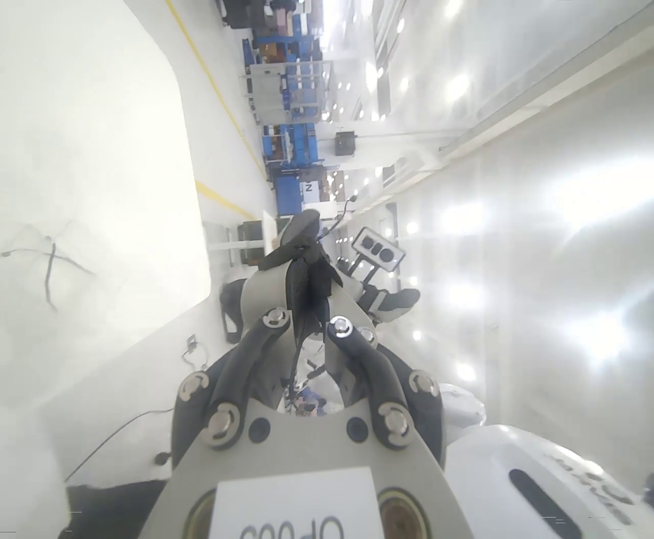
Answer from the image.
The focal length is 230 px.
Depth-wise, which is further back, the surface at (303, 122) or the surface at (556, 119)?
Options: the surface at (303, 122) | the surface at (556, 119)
the surface at (303, 122)
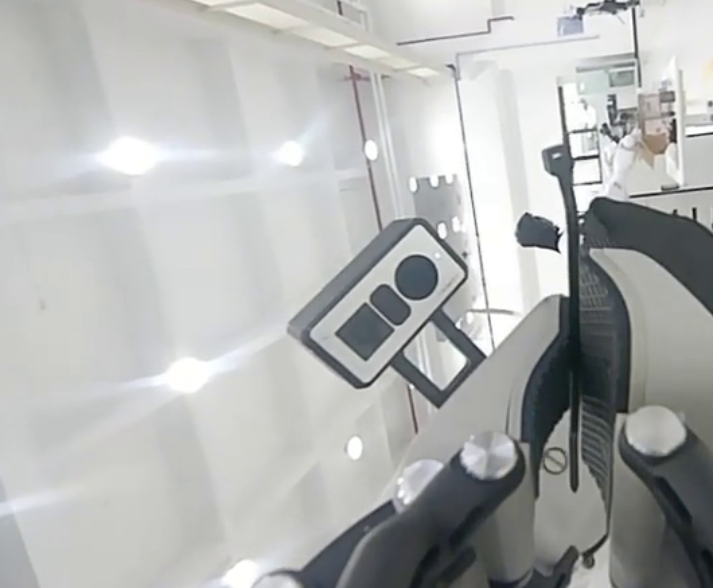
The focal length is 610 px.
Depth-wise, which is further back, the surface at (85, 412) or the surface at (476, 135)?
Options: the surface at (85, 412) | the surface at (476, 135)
the surface at (476, 135)
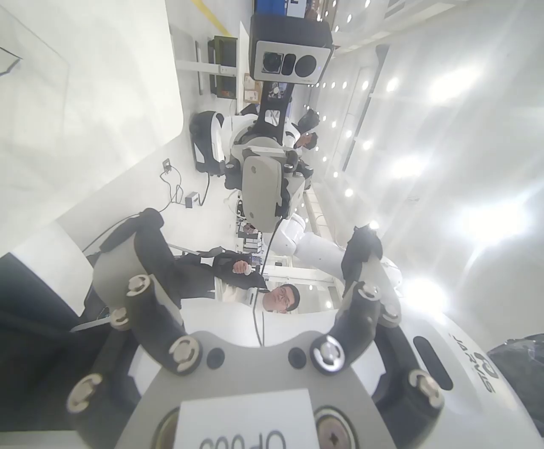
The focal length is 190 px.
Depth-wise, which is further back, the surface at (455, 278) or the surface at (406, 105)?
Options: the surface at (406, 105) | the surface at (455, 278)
the surface at (406, 105)
